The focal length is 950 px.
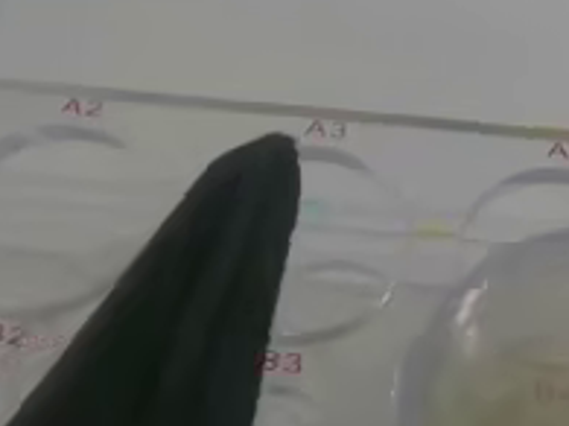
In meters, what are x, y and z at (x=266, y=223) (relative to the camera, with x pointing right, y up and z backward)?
(-0.001, -0.001, -0.104)

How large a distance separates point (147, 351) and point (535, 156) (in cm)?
14.9

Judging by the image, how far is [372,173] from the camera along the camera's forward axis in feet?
0.716

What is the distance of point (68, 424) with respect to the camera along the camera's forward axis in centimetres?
8.2

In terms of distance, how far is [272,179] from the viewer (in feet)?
0.350

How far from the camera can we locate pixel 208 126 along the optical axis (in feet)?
0.757

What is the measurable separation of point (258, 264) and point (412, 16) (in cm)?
15.7

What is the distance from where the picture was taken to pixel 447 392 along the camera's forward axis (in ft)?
0.423

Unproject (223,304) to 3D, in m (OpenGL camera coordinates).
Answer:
(-0.005, -0.009, -0.092)

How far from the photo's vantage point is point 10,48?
0.826ft

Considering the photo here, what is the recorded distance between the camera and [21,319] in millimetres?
141

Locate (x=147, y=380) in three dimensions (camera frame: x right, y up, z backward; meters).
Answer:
(-0.011, -0.014, -0.084)

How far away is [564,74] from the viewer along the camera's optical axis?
228mm

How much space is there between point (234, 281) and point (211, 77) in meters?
0.151

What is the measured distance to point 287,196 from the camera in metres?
0.110
